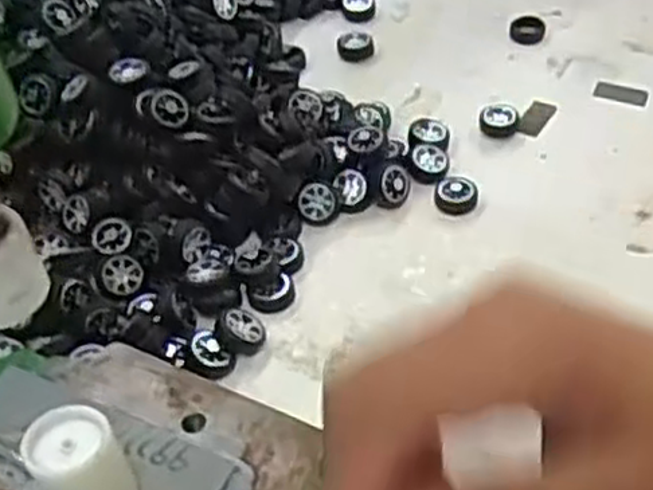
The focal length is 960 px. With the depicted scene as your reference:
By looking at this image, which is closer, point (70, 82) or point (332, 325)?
point (332, 325)

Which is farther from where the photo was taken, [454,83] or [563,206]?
[454,83]

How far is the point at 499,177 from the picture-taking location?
45.2cm

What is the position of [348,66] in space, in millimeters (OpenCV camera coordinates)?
(13, -95, 526)

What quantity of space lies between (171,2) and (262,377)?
0.735ft

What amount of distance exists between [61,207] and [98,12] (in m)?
0.099

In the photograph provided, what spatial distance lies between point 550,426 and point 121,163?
28.6 cm

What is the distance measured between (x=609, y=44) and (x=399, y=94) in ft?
0.403

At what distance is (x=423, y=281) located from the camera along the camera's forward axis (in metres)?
0.412

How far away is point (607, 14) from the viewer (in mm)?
551

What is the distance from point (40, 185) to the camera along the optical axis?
45.3cm

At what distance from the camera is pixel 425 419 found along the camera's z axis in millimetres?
215

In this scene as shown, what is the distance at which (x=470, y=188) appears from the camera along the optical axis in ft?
1.449

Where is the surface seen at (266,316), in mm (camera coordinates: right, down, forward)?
(-24, 30, 401)

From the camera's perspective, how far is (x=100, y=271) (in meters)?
0.416

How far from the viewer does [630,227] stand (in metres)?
0.424

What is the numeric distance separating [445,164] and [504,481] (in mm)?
259

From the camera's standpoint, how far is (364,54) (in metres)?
0.534

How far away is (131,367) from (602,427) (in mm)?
189

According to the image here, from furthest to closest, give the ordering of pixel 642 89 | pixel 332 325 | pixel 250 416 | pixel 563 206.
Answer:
pixel 642 89
pixel 563 206
pixel 332 325
pixel 250 416

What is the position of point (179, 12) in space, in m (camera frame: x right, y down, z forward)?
(-0.071, -0.115, 0.505)

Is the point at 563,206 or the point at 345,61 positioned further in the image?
the point at 345,61

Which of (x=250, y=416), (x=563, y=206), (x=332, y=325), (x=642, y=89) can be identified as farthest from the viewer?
(x=642, y=89)
